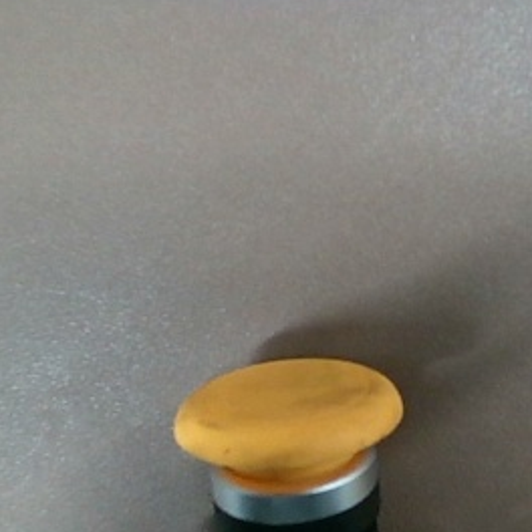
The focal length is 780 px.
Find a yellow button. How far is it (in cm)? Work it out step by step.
Position in the image: (283, 426)
Opposite edges: (187, 450), (400, 396)
Span in the image = √((400 - 187)² + (450 - 396)²) = 220 px
Physical span ≈ 3.7 cm
Distance = focal length × physical span / span in the image = 780 × 3.7 / 220 = 13.1 cm
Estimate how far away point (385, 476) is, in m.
0.158
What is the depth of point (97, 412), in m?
0.162
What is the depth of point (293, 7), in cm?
13.9
